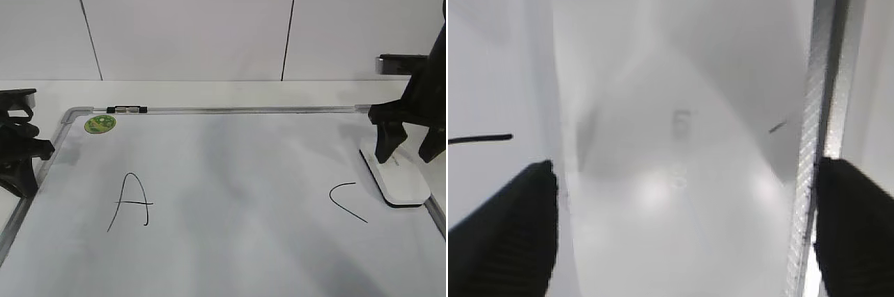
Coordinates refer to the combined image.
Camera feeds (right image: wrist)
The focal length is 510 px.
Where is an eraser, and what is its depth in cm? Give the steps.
Pixel: (682, 96)
Opposite edges: (559, 90), (805, 90)
Apparent span = 805 - 559 = 246 px
Actual span ~ 6.3 cm
Depth = focal length * actual span / apparent span = 510 * 6.3 / 246 = 13.1 cm
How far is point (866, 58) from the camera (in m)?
0.15
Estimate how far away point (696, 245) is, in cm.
14.8
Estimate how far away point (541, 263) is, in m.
0.11
